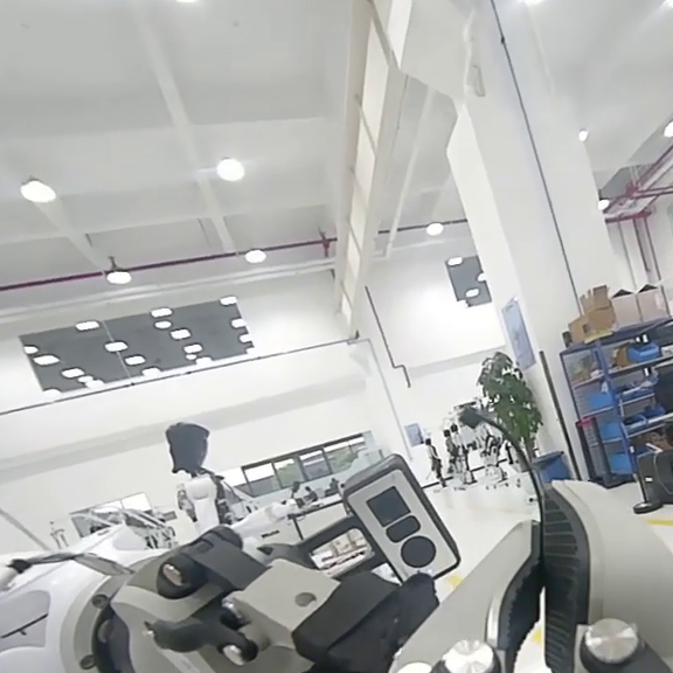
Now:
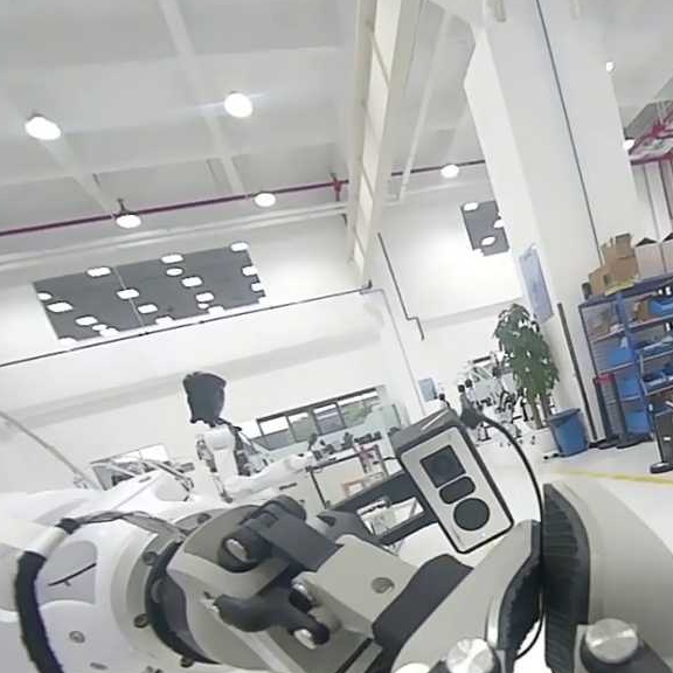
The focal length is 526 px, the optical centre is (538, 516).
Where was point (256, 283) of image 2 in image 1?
[244, 335]
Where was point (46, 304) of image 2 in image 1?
[32, 357]
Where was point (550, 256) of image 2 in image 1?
[531, 307]
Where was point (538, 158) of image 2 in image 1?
[517, 217]
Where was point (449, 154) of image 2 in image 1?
[433, 214]
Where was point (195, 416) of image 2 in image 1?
[177, 466]
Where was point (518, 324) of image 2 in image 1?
[501, 371]
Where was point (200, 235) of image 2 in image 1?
[190, 290]
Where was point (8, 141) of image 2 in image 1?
[3, 204]
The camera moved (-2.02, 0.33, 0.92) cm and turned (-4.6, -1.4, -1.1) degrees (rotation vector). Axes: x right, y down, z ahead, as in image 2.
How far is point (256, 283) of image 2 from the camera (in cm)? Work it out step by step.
In image 1: (244, 335)
Lens distortion: small
Corrected for the turn = (244, 335) rotated by (4.6, 1.4, 1.1) degrees = (256, 283)
Parallax in x = 256 − 256 = 0 px, too small to triangulate
Estimated depth ≈ 637.2 cm
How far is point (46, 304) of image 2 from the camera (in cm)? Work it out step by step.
In image 1: (32, 357)
Lens distortion: small
Corrected for the turn = (32, 357) rotated by (4.6, 1.4, 1.1) degrees = (46, 304)
Parallax in x = 46 − 46 = 0 px, too small to triangulate
Estimated depth ≈ 594.2 cm
